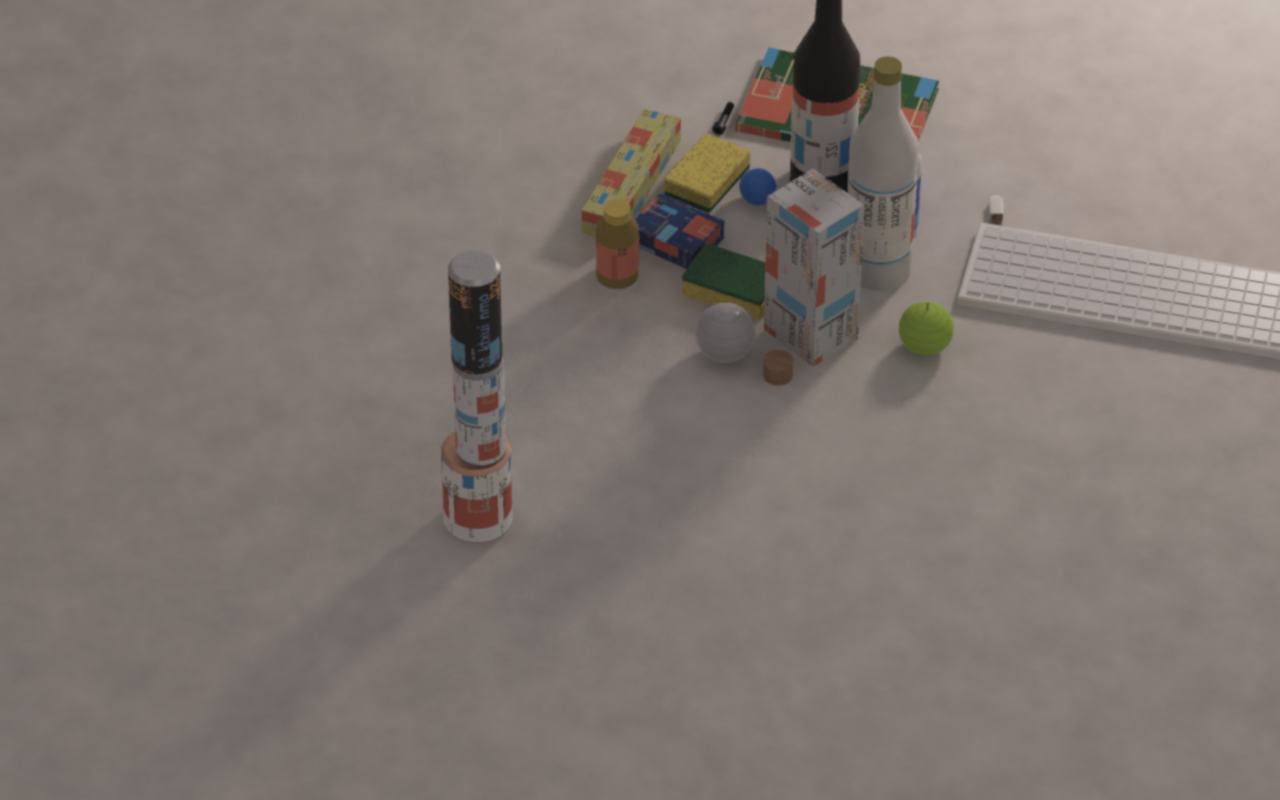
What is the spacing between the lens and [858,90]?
5289mm

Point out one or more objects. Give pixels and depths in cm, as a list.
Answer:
- cylinder [778, 367]: 514.4 cm

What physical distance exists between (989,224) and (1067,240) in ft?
0.30

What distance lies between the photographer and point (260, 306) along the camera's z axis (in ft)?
17.21

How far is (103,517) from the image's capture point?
5.01 m

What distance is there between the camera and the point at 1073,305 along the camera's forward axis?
17.141ft

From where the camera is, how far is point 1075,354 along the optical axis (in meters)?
5.19

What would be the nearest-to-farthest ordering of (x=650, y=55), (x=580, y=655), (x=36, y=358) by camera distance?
(x=580, y=655), (x=36, y=358), (x=650, y=55)

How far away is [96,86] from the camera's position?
551.8cm

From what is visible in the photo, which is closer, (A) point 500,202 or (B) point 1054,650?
(B) point 1054,650

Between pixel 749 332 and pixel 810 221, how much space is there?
167mm

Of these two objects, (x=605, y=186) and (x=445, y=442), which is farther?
(x=605, y=186)

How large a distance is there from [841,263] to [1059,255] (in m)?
0.31

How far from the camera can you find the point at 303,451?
508.3 centimetres

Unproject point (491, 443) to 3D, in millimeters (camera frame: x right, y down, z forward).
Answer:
(-155, 46, 4888)

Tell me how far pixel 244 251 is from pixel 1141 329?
1019 millimetres

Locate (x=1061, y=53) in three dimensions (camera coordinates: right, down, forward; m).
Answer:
(0.502, -0.413, 5.562)

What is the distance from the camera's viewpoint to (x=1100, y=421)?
16.788 ft
